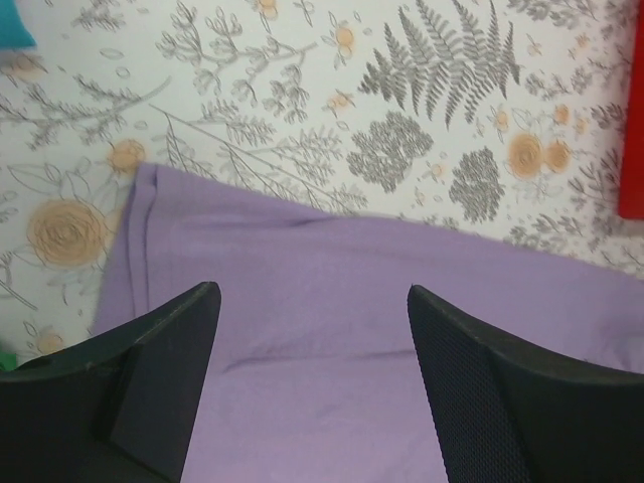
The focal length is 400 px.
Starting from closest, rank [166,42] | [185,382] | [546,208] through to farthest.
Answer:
1. [185,382]
2. [166,42]
3. [546,208]

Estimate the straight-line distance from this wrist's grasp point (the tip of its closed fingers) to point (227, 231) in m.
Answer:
0.125

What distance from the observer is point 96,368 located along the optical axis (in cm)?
7.0

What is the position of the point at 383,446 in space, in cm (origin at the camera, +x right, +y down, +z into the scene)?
(5.7, 16.6, 32.3)

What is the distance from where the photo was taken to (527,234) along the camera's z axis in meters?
0.358

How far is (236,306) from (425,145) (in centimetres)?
18.7

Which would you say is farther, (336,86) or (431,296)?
(336,86)

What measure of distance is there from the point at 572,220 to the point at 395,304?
8.22 inches

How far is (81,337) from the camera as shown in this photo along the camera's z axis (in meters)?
0.234

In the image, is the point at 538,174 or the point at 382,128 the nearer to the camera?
the point at 382,128

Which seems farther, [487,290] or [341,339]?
[487,290]

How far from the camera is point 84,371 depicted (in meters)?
0.066

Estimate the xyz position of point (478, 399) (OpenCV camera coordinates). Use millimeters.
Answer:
(35, 33, 85)

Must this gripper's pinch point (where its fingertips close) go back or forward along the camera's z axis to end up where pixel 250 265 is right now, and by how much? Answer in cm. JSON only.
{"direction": "forward", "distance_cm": 11.7}

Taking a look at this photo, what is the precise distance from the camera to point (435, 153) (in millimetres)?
312

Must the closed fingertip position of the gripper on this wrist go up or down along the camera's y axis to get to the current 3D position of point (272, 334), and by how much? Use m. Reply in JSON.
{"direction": "down", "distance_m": 0.045}

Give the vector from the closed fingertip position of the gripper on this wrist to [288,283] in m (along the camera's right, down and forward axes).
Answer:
(-0.017, 0.009, 0.128)

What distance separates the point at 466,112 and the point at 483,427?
0.958 feet

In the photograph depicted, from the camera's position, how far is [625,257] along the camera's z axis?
414 mm

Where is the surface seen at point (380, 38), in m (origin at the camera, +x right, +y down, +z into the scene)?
(0.048, -0.150, 0.284)

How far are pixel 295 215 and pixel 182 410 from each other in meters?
0.178

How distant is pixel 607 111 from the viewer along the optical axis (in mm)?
380

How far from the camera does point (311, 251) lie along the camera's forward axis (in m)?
0.281

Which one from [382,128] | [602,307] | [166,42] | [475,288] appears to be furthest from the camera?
[602,307]

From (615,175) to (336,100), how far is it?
313 mm

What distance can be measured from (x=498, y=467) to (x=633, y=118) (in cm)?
44.7

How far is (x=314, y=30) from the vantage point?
26.6 centimetres
